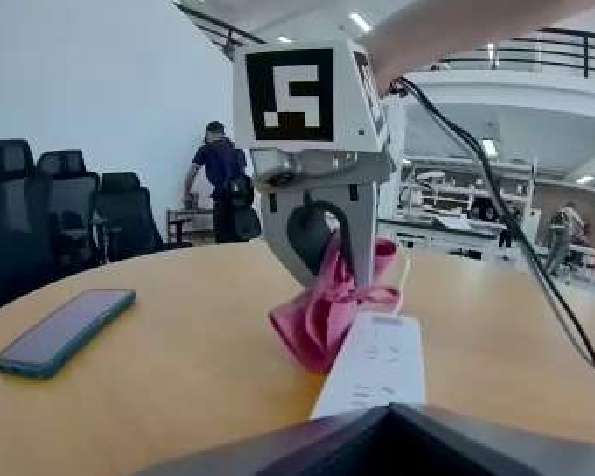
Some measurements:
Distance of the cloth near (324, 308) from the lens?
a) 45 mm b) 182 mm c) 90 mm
b
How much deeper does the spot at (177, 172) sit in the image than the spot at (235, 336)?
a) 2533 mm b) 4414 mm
a
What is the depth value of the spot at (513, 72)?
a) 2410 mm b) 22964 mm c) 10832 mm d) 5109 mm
a
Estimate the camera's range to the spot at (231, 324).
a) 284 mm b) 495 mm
a
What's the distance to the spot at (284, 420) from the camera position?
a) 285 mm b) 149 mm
b
